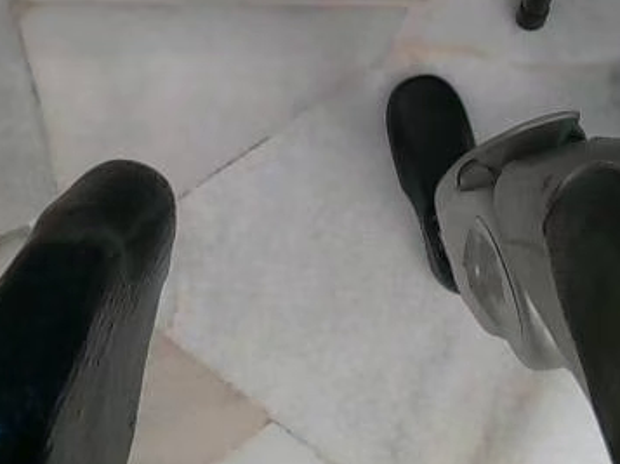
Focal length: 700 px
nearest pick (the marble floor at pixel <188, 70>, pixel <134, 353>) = pixel <134, 353>
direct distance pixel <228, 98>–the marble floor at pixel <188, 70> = 1.6 inches
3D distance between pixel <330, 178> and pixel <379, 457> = 10.3 inches
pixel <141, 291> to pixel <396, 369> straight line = 22.5 inches
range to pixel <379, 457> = 25.9 inches
